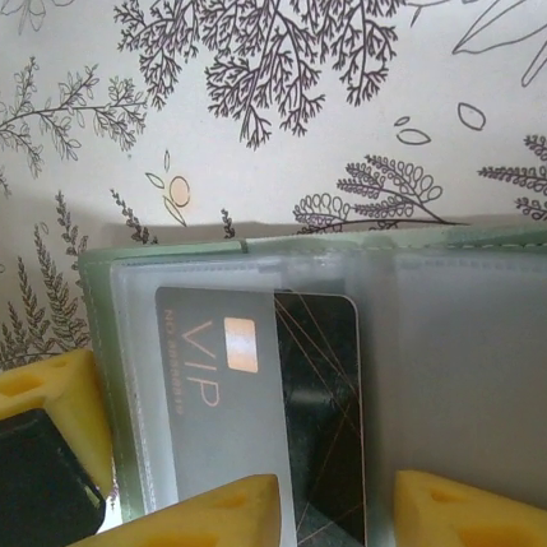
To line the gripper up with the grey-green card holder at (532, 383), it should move 3.0 cm right and 2.8 cm up.
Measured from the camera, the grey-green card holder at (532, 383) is 7.8 cm away.
